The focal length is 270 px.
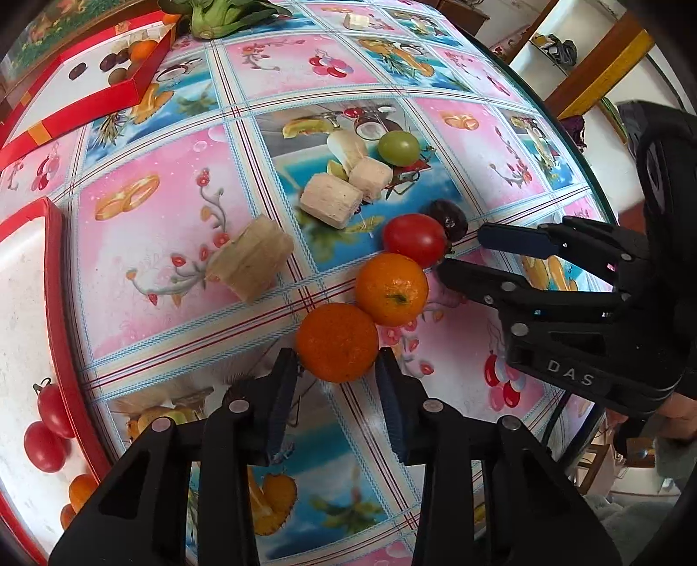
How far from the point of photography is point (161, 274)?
0.124 m

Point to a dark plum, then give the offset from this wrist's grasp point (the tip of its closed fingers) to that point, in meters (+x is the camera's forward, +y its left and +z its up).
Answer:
(449,218), offset (0.010, -0.066, 0.073)

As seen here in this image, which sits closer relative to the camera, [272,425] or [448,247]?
[272,425]

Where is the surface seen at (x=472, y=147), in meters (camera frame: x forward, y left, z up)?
(0.197, -0.125, 0.125)

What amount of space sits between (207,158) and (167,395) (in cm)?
14.3

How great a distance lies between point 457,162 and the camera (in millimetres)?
186

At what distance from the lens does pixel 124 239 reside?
0.123m

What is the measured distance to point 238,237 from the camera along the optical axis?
0.110m

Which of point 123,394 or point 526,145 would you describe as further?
point 526,145

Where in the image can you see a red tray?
(59, 305)

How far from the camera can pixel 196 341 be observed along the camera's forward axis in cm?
12.0

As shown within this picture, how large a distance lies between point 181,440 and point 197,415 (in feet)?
0.185

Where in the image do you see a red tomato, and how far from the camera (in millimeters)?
(415,240), 128 millimeters

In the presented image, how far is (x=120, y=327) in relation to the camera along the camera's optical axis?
0.112m

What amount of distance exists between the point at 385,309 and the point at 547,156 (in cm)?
33.8

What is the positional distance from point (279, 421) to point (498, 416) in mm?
145

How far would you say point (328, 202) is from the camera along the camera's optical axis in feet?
0.423

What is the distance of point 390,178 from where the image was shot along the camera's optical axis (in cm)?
14.2

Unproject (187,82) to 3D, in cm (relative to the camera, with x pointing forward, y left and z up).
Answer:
(16.1, 13.2, 18.2)

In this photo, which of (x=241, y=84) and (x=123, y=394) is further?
(x=241, y=84)
